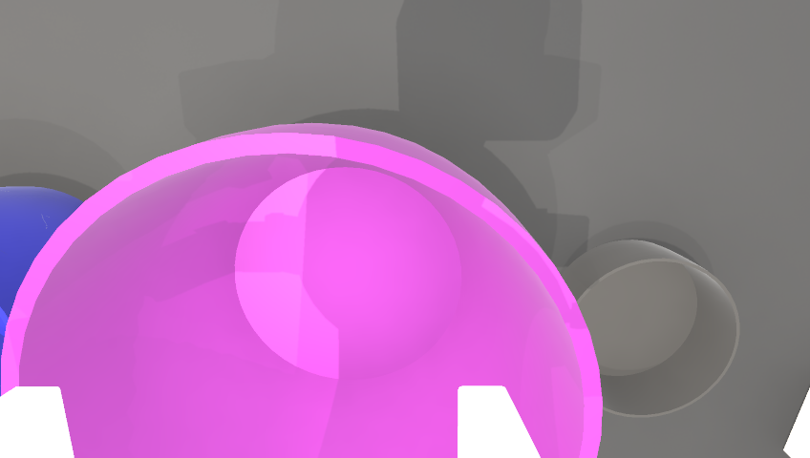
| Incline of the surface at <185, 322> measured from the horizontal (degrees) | 71 |
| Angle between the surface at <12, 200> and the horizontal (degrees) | 83 |
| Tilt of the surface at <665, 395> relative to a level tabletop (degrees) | 88 |
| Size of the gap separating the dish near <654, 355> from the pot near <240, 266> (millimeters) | 18 |
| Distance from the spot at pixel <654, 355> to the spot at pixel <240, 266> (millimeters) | 162 |
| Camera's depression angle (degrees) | 74 |
